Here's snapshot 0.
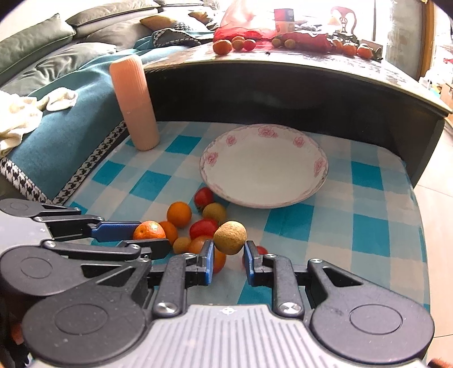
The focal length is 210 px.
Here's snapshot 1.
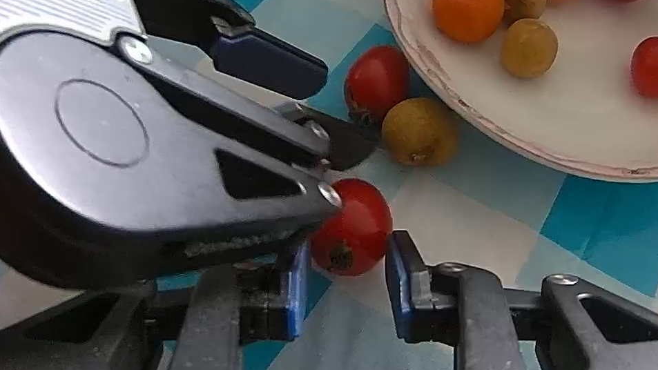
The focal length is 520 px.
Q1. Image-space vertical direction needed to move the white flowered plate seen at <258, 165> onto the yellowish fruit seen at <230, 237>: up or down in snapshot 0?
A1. down

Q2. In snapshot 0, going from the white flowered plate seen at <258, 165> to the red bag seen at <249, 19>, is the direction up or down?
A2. up

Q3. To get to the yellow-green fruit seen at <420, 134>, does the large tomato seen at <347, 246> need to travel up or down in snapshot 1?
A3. up

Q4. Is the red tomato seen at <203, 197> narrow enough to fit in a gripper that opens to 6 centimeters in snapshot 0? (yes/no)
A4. yes

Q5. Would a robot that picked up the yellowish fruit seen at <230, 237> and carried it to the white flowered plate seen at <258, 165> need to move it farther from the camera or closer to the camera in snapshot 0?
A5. farther

